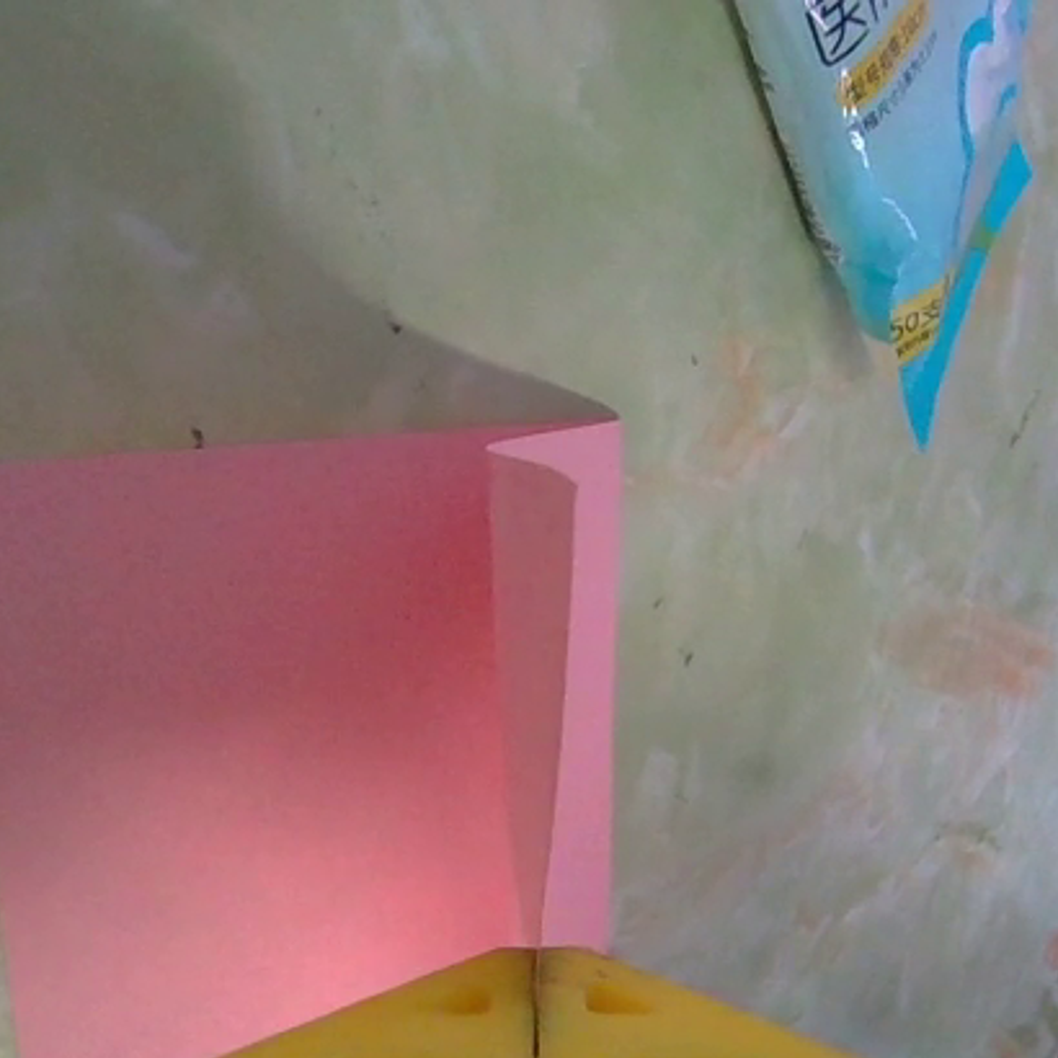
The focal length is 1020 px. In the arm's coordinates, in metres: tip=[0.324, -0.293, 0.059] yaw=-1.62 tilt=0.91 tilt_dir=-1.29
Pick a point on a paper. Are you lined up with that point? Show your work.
Paper: pixel (246, 698)
Going straight down, the gripper lands at: (267, 807)
Gap right in the image ~ -0.002 m
Gap up in the image ~ 0.015 m
Image right, in the arm's axes = (cos(yaw), sin(yaw)) = (cos(-1.62), sin(-1.62)) = (-0.049, -0.999)
Image up, in the arm's axes = (-sin(yaw), cos(yaw)) = (0.999, -0.049)
Move = gap right * image right + gap up * image up = -0.002 * (-0.049, -0.999) + 0.015 * (0.999, -0.049) = (0.015, 0.001) m
New position = tip + move = (0.324, -0.293) + (0.015, 0.001) = (0.339, -0.292) m
Distance to move = sqrt(0.015**2 + 0.001**2) = 0.015 m
Lined up (within 0.02 m)? 0.015 < 0.02, so yes
